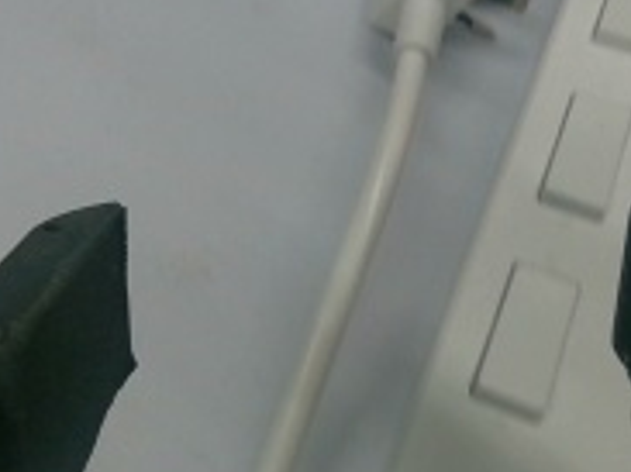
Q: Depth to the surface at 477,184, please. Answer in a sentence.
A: The depth of the surface at 477,184 is 0.189 m.
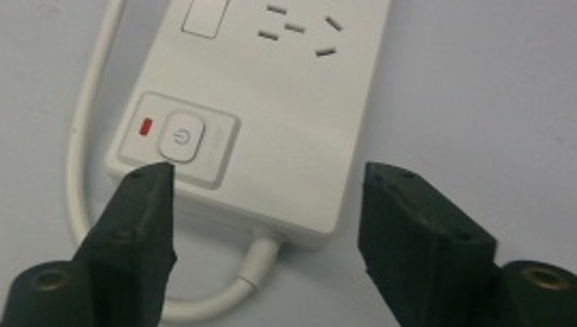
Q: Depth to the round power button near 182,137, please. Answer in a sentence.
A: The depth of the round power button near 182,137 is 0.159 m.
